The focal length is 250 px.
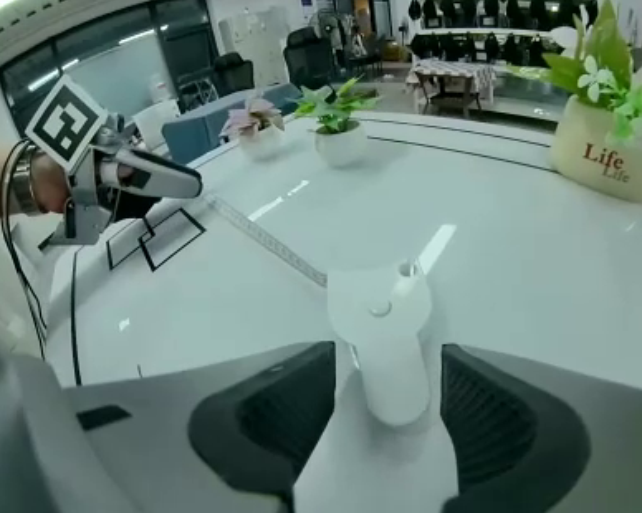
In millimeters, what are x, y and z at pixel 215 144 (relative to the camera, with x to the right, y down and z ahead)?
(-628, -613, 1359)

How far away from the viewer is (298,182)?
0.948ft

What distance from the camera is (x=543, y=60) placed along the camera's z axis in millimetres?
1325

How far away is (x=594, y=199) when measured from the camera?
0.451 ft

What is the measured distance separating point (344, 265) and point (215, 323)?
0.330 feet

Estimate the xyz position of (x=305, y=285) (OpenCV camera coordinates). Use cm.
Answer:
(-1.1, 2.0, 18.1)

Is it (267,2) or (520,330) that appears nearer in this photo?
(520,330)

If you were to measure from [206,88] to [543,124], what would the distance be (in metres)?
5.418

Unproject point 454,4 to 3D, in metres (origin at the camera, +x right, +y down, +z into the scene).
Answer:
(1.184, -2.580, 1.516)

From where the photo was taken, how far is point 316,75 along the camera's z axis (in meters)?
1.914

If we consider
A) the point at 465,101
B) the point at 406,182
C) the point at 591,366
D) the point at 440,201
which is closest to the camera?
the point at 591,366

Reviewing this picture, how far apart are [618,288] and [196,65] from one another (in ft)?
18.133

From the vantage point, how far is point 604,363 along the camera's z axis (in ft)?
0.244

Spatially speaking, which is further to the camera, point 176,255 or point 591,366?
point 176,255

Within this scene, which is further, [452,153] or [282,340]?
[452,153]

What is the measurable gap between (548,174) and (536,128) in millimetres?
2899

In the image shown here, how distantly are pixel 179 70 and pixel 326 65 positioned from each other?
10.838 feet

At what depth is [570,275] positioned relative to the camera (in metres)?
0.112

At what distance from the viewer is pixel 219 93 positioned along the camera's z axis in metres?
2.750

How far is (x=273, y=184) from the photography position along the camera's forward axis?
0.302m

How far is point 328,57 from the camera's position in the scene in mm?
1957

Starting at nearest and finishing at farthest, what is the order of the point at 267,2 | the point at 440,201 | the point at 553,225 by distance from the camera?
the point at 553,225, the point at 440,201, the point at 267,2

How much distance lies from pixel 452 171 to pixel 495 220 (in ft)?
0.292
